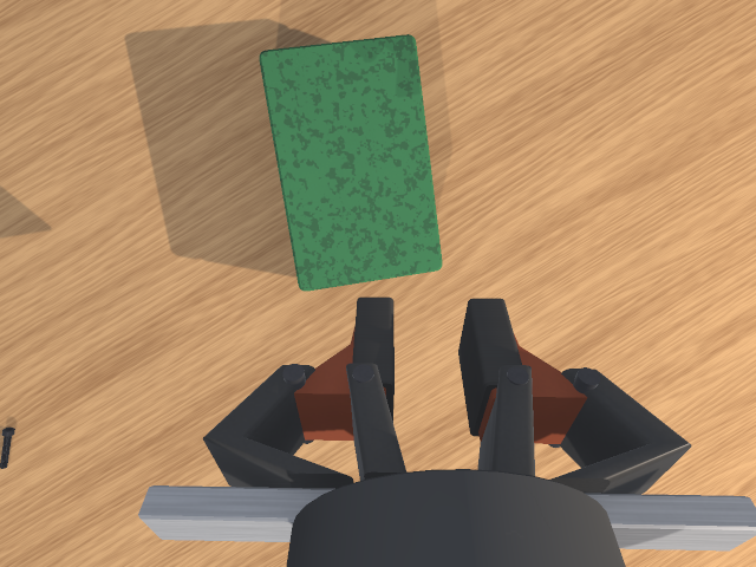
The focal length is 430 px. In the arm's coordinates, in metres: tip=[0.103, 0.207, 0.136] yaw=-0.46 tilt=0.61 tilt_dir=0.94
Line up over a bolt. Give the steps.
Bolt: at (6, 445)
Spot straight below the gripper: (384, 278)
Gap right in the picture ≈ -0.182 m
Gap up in the picture ≈ -0.079 m
Picture right, in the arm's axes = (cos(yaw), sin(yaw)) = (cos(-0.46), sin(-0.46)) = (0.896, -0.444)
Picture up, in the arm's axes = (-sin(yaw), cos(yaw)) = (0.444, 0.896)
Move = gap right × picture right + gap up × picture up = -0.182 × (0.896, -0.444) + (-0.079) × (0.444, 0.896) = (-0.198, 0.010) m
Goal = tip + move = (0.103, 0.207) + (-0.198, 0.010) = (-0.095, 0.217) m
Distance to move = √((-0.198)² + 0.010²) = 0.198 m
Already lined up (within 0.02 m)? 0.198 ≥ 0.02, so no
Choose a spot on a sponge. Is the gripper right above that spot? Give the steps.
Sponge: at (353, 160)
Spot straight below the gripper: (384, 278)
Gap right in the picture ≈ -0.017 m
Gap up in the picture ≈ 0.053 m
Picture right, in the arm's axes = (cos(yaw), sin(yaw)) = (cos(-0.46), sin(-0.46)) = (0.896, -0.444)
Picture up, in the arm's axes = (-sin(yaw), cos(yaw)) = (0.444, 0.896)
Move = gap right × picture right + gap up × picture up = -0.017 × (0.896, -0.444) + 0.053 × (0.444, 0.896) = (0.008, 0.055) m
Goal = tip + move = (0.103, 0.207) + (0.008, 0.055) = (0.111, 0.262) m
Distance to move = √(0.008² + 0.055²) = 0.056 m
Lined up (within 0.02 m)? 0.056 ≥ 0.02, so no
